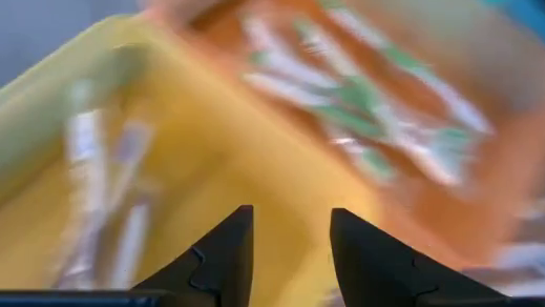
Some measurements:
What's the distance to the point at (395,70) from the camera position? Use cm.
29.0
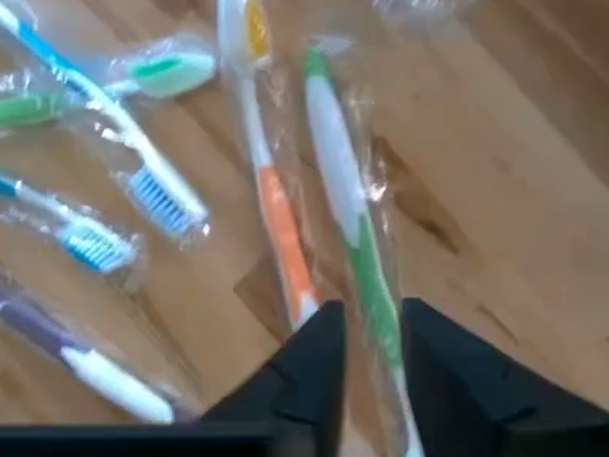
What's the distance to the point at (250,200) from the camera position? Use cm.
19.3
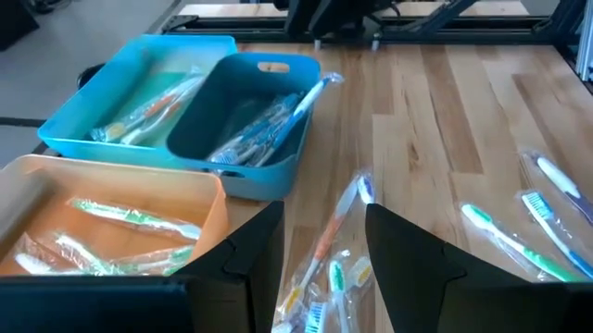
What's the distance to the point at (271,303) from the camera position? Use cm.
8.2
